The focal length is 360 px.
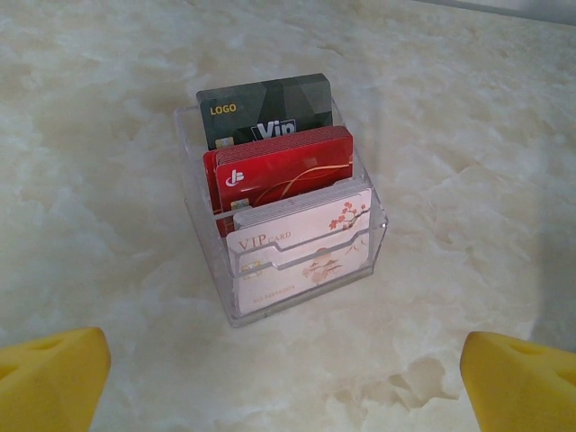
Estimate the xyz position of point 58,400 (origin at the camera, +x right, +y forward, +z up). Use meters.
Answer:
(-0.048, 0.075, -0.039)

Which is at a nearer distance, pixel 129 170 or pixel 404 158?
pixel 129 170

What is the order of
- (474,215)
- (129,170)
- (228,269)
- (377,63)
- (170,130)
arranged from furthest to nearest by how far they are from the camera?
1. (377,63)
2. (474,215)
3. (170,130)
4. (129,170)
5. (228,269)

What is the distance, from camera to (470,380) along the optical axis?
0.091 meters

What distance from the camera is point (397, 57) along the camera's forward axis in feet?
1.230

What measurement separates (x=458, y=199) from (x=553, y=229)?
9.0cm

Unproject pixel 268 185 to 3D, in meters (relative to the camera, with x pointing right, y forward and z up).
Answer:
(-0.008, 0.205, 0.019)

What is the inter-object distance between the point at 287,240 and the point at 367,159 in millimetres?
134

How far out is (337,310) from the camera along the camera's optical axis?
23.1cm

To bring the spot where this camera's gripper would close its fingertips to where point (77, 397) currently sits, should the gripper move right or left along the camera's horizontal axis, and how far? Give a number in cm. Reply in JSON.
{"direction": "left", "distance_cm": 4.9}

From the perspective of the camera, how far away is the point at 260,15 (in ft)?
1.188

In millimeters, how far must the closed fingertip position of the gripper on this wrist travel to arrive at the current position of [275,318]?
130

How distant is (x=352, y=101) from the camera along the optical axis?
328 millimetres

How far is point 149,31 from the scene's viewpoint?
319 mm

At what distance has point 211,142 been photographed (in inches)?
8.04

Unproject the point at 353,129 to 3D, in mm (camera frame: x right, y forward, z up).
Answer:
(63, 311, 79)

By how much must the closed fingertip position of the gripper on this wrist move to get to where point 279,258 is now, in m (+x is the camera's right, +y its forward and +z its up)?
(-0.002, 0.109, 0.012)

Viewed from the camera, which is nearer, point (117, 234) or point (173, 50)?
point (117, 234)

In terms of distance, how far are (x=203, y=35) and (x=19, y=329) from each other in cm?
28.0

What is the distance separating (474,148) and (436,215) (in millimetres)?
98

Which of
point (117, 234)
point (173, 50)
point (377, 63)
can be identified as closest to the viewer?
point (117, 234)

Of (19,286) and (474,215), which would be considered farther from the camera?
(474,215)

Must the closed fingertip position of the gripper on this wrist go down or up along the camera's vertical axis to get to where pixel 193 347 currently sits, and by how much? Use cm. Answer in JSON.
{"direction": "down", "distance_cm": 4.0}

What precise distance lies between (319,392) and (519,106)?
1.205 feet

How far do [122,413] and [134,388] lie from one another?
12mm

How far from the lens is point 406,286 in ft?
0.817

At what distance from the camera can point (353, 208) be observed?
214mm
